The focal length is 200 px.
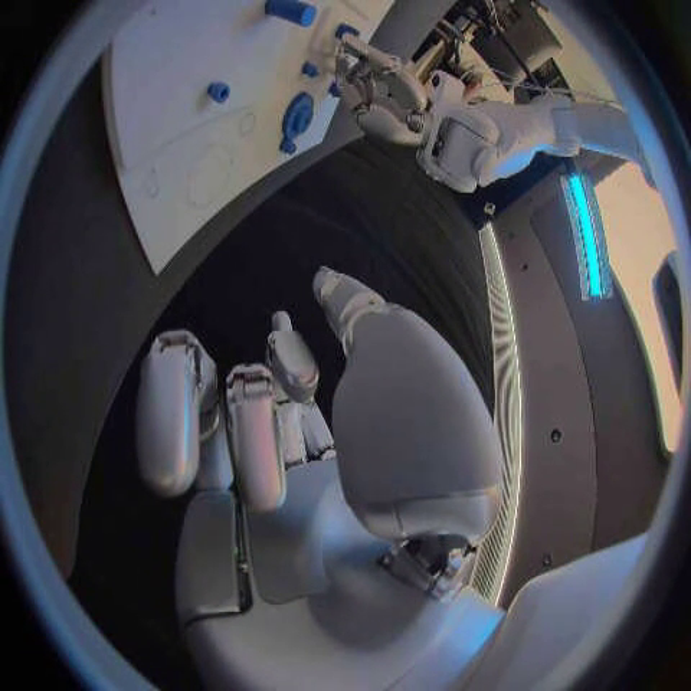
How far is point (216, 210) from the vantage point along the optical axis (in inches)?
7.68

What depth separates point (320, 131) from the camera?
0.300 m

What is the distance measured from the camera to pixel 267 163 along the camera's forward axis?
0.231 m

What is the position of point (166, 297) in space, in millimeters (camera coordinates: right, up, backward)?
(-224, 49, -189)

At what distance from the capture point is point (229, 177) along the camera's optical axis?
0.589 feet

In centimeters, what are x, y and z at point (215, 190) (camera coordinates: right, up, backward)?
(-14.3, 14.2, -17.0)

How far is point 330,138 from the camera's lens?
37.8cm

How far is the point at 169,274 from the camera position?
176 millimetres

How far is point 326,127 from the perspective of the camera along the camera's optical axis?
30.5 cm

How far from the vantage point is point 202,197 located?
0.517 feet

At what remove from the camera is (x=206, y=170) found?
0.453 feet
